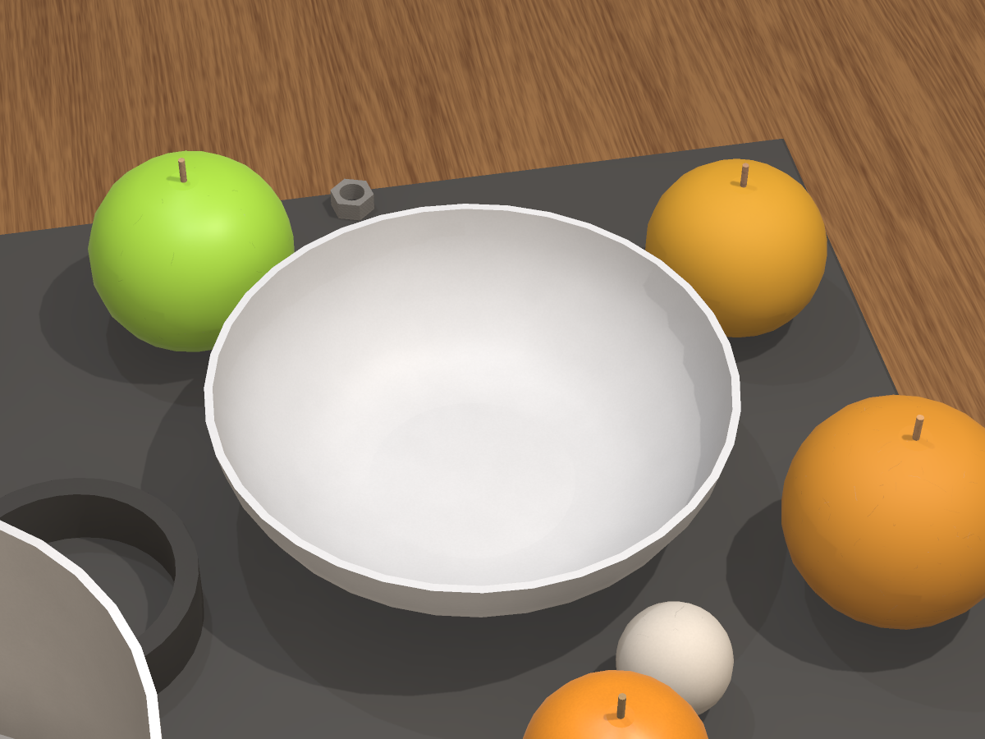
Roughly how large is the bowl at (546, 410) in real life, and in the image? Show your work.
True size ≈ 18.9 cm
Endpoints: (205, 410), (740, 410)
Size in the image = 740 - 205 = 535 px
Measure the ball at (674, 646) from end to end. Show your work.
True size ≈ 3.8 cm
Endpoints: (630, 622), (730, 678)
Size in the image = √((730 - 630)² + (678 - 622)²) = 115 px
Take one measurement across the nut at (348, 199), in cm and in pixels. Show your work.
True size ≈ 1.8 cm
Endpoints: (331, 199), (373, 199)
Size in the image = 373 - 331 = 42 px
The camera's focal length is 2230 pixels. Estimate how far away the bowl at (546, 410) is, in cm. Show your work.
Depth = focal length · true size / size in the image = 2230 · 18.9 / 535 = 78.8 cm
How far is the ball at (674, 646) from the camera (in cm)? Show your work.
Depth = focal length · true size / size in the image = 2230 · 3.8 / 115 = 73.7 cm
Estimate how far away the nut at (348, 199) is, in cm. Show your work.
Depth = focal length · true size / size in the image = 2230 · 1.8 / 42 = 95.6 cm
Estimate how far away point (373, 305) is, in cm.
86.4
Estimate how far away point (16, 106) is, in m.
2.090
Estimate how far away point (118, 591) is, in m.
0.799
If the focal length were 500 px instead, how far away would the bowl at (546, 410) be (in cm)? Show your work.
Depth = focal length · true size / size in the image = 500 · 18.9 / 535 = 17.7 cm
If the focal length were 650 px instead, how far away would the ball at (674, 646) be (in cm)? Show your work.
Depth = focal length · true size / size in the image = 650 · 3.8 / 115 = 21.5 cm
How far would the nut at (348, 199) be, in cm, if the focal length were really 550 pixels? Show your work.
Depth = focal length · true size / size in the image = 550 · 1.8 / 42 = 23.6 cm
